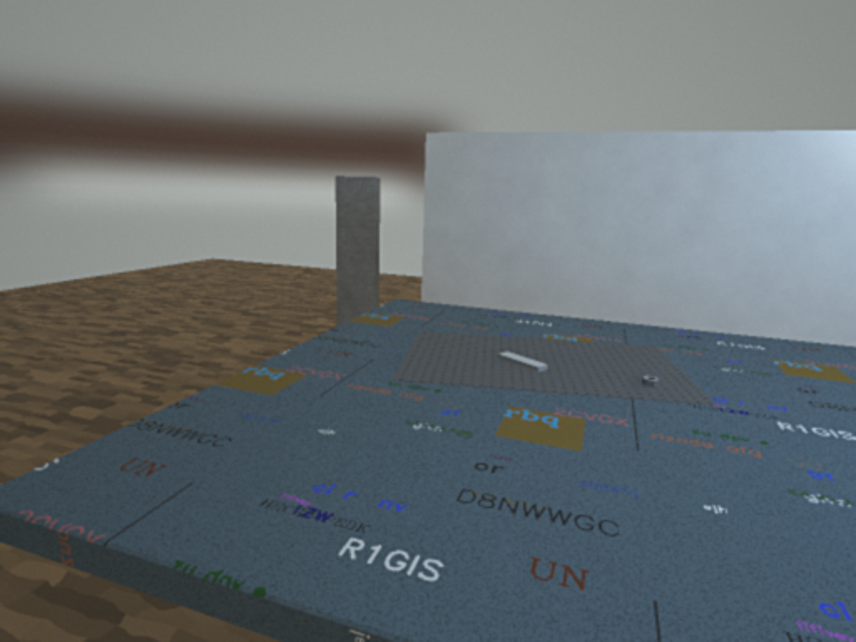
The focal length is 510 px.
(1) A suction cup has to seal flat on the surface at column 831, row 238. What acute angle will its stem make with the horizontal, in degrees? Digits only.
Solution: 0
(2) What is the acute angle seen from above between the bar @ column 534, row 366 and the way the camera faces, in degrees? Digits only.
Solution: 41
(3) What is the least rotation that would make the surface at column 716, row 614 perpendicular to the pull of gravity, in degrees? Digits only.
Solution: 0
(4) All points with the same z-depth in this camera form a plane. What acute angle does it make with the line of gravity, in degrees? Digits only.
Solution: 14
